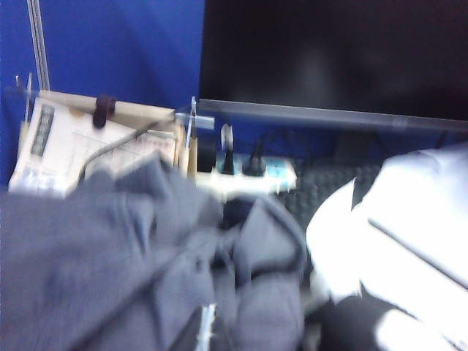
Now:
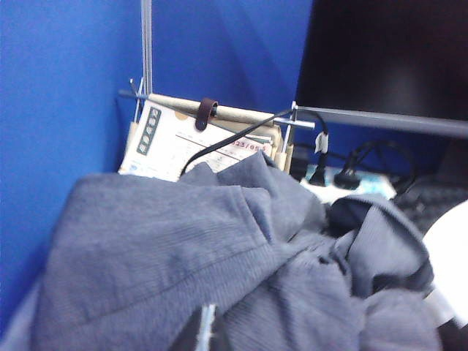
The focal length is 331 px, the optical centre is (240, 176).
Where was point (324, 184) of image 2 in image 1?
[232, 172]
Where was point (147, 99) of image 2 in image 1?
[37, 95]
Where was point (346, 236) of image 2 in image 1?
[232, 234]
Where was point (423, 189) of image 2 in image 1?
[317, 173]
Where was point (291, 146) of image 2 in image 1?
[195, 139]
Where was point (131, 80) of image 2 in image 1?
[16, 77]
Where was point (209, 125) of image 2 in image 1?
[108, 121]
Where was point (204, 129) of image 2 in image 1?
[103, 125]
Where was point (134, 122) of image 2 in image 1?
[26, 121]
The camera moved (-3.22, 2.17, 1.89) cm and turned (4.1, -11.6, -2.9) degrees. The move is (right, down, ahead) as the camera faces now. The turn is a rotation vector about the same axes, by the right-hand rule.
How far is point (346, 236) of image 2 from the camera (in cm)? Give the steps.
In image 1: (232, 234)
Lens distortion: small
Without the rotation = (232, 234) rotated by (-4.1, 11.6, 2.9) degrees = (296, 261)
Parallax in x = 296 - 346 = -50 px
Pixels from centre = 296 - 240 = 56 px
Depth = (focal length * move right - pixels from centre * move ahead) / parallax = (331 * (-3.22) - 56 * 1.89) / (-50) = (-1065.82 - 105.84) / (-50) = -1171.66 / (-50) = 23.4 cm
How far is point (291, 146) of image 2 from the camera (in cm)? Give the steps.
In image 1: (195, 139)
Lens distortion: small
Without the rotation = (195, 139) rotated by (-4.1, 11.6, 2.9) degrees = (264, 163)
Parallax in x = 264 - 291 = -27 px
Pixels from centre = 264 - 240 = 24 px
Depth = (focal length * move right - pixels from centre * move ahead) / parallax = (331 * (-3.22) - 24 * 1.89) / (-27) = (-1065.82 - 45.36) / (-27) = -1111.18 / (-27) = 41.2 cm
